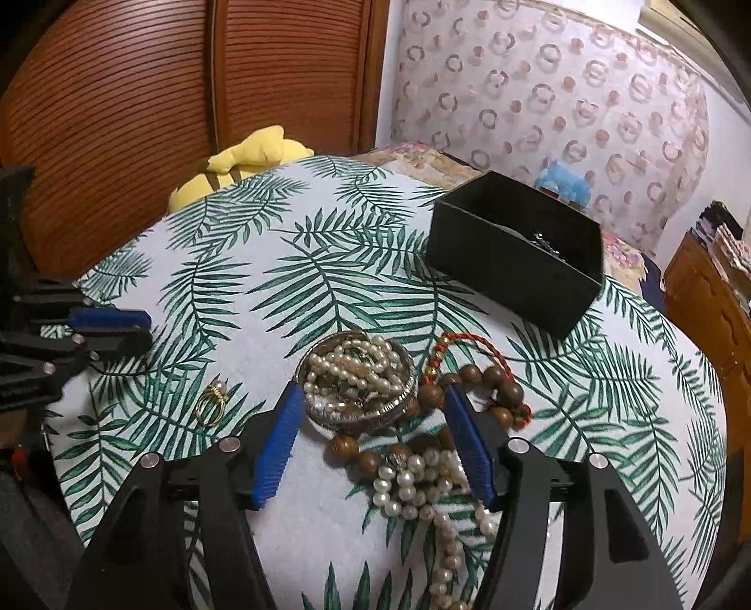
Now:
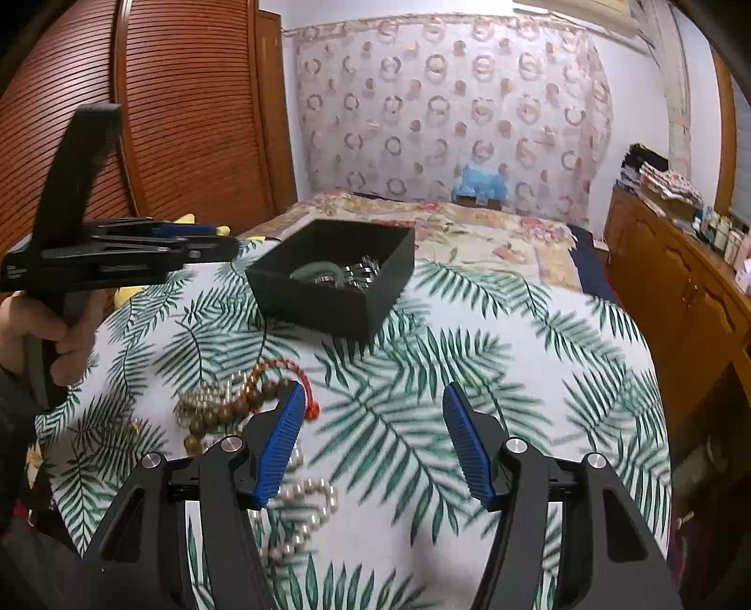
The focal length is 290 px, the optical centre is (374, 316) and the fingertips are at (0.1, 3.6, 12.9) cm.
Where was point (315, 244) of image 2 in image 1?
[482, 199]
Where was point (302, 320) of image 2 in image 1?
[488, 287]
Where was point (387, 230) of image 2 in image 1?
[574, 216]
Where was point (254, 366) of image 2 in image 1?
[432, 335]
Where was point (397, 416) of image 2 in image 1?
[595, 435]
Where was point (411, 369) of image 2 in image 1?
[600, 383]
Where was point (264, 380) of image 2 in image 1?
[450, 359]
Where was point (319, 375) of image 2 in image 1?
[519, 367]
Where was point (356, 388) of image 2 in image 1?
[558, 393]
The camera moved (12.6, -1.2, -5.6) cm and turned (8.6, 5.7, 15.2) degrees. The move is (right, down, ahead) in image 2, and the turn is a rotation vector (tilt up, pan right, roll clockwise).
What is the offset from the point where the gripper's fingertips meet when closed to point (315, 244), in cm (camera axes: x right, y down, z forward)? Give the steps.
Match in image 1: (482, 199)
Lens distortion: too large to triangulate
Depth ≈ 34.0 cm
Right of the camera ≈ -7.2 cm
Down from the camera ≈ -8.8 cm
From the fingertips = (right, down, depth) - fingertips = (-7.2, -8.8, 34.0) - (0.1, 3.6, 12.9) = (-7.3, -12.4, 21.1) cm
If I closed now, would that point be between the fingertips? no
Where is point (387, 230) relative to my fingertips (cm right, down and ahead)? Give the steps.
Match in image 1: (574, 216)
Lens distortion: too large to triangulate
Depth ≈ 30.6 cm
Right of the camera ≈ 1.5 cm
Down from the camera ≈ -9.4 cm
From the fingertips = (right, down, depth) - fingertips = (1.5, -9.4, 30.6) - (0.1, 3.6, 12.9) = (1.4, -13.0, 17.7) cm
If I closed now, would that point be between the fingertips? no
